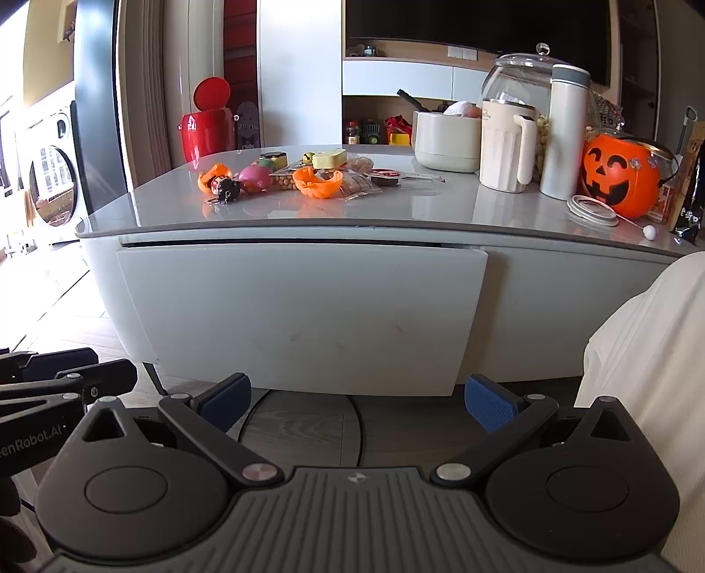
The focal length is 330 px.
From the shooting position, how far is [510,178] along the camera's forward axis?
0.406 m

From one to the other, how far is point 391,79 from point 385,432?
1516 millimetres

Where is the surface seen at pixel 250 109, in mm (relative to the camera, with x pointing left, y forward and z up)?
(591, 1515, 1036)

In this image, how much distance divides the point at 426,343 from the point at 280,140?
1.514m

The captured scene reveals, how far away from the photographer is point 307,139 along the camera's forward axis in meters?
1.509

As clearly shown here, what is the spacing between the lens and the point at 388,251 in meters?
0.310

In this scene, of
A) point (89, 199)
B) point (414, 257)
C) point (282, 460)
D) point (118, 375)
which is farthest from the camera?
point (89, 199)

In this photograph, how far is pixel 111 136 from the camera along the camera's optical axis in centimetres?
104.5

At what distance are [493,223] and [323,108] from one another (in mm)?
1436

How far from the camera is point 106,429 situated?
6.3 centimetres

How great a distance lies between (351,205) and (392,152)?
401 millimetres

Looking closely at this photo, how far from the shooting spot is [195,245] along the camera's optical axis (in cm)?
31.8

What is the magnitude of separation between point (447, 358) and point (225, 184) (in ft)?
1.110

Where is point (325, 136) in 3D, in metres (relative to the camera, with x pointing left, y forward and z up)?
(0.165, 1.501, 0.817)

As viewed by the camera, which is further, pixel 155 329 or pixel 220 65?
pixel 220 65

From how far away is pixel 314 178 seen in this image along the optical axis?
36.7 centimetres

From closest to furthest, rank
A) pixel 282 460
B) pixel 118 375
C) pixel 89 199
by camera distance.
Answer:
pixel 118 375 → pixel 282 460 → pixel 89 199

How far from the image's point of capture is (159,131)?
49.31 inches

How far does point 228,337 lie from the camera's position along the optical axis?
38.2 cm

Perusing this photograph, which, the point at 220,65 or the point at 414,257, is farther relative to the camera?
the point at 220,65

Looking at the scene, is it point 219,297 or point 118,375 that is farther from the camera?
point 219,297

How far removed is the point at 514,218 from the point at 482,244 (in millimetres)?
62

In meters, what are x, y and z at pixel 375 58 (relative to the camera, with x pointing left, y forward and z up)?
(-0.081, 1.267, 1.155)
